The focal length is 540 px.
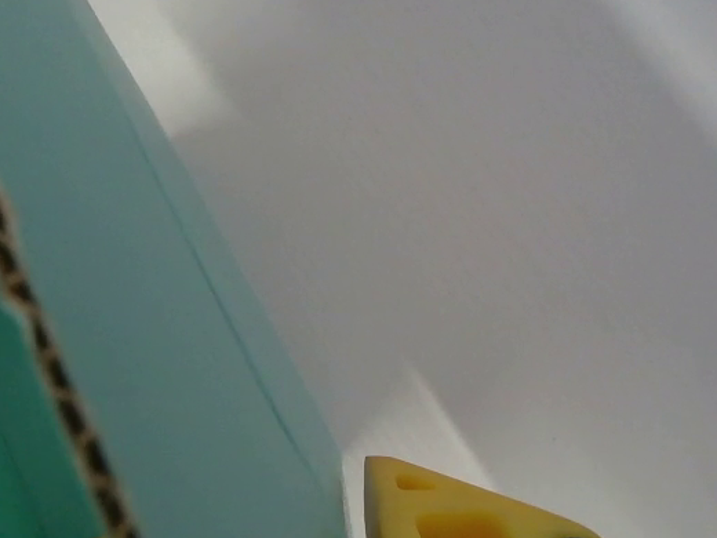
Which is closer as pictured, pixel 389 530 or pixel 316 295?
pixel 389 530

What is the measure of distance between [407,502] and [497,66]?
191 millimetres

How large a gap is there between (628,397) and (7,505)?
8.89 inches

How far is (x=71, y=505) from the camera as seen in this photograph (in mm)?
191

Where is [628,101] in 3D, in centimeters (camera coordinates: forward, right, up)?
(21.6, 10.5, 6.6)

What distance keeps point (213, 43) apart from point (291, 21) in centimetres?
3.4

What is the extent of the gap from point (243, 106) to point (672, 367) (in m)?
0.192

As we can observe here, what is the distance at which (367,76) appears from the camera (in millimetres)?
220

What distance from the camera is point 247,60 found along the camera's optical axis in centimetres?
22.3

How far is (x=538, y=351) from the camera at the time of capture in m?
0.203

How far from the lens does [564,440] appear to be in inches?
7.78

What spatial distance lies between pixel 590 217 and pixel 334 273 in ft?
0.329

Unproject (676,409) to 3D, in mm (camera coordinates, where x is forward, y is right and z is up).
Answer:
(198, 115, -51)

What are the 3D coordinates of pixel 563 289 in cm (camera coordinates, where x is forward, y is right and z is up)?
(20.6, 7.7, -0.8)

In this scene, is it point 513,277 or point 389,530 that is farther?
point 513,277

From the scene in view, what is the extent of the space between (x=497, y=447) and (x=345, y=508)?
0.059m

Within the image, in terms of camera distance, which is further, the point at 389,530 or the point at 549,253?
the point at 549,253

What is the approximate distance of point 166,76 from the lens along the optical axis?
0.730 ft

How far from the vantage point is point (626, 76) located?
21.8cm

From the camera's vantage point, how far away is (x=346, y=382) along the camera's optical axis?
0.202 meters

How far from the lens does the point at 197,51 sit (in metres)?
0.224
